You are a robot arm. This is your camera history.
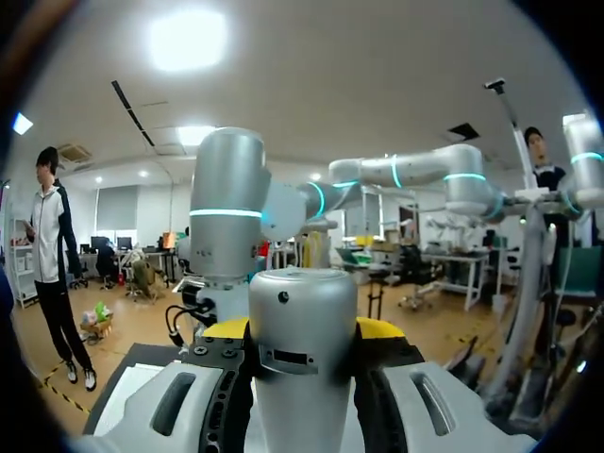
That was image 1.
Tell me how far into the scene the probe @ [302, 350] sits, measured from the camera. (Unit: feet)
about 0.2 feet
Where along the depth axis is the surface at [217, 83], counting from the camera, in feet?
about 4.8 feet
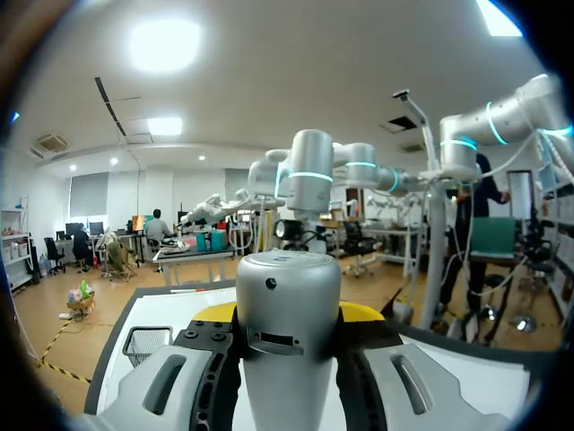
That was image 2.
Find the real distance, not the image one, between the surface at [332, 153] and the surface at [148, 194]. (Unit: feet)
about 17.0 feet
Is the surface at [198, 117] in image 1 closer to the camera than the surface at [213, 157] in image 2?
yes
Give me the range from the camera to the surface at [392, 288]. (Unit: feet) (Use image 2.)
about 7.2 feet
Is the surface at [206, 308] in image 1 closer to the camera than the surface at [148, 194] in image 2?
yes
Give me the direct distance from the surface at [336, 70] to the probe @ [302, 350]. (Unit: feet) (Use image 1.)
about 7.0 feet
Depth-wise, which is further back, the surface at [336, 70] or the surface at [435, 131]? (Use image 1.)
the surface at [435, 131]
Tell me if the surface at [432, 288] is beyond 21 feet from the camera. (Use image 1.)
no
